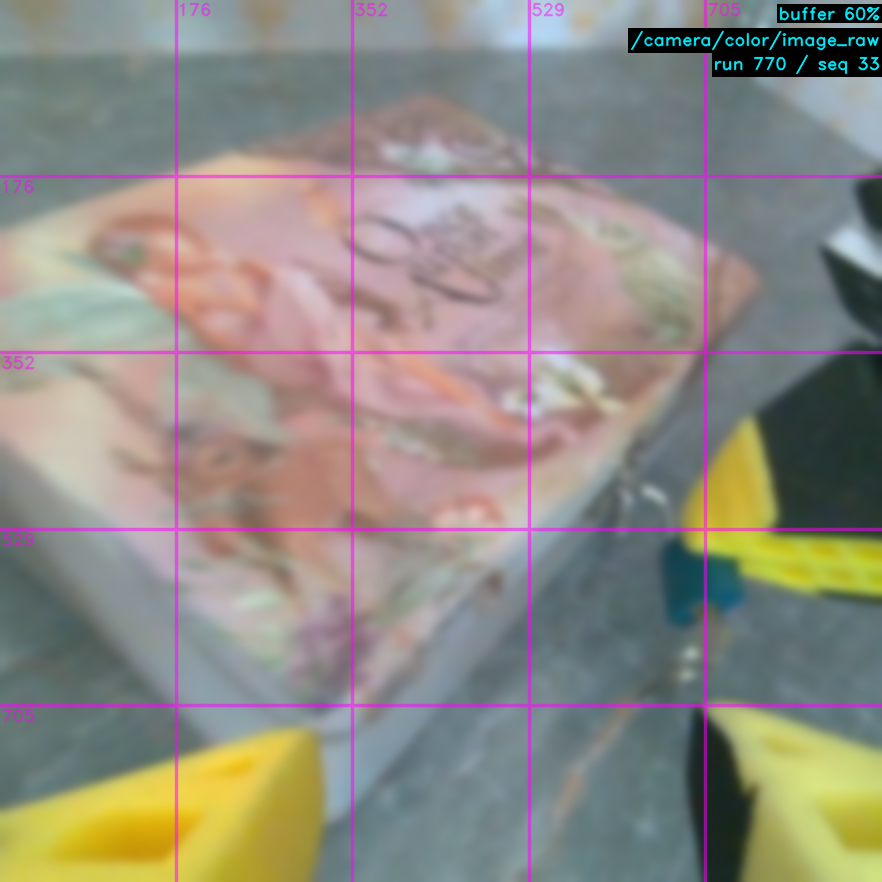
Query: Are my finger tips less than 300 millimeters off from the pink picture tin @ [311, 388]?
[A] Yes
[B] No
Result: A
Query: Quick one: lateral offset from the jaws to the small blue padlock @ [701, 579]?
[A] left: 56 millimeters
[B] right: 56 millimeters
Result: B
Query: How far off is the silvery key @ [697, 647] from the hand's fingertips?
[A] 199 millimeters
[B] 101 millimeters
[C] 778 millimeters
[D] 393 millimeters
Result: A
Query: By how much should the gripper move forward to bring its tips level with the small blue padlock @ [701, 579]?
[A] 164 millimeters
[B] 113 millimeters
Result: B
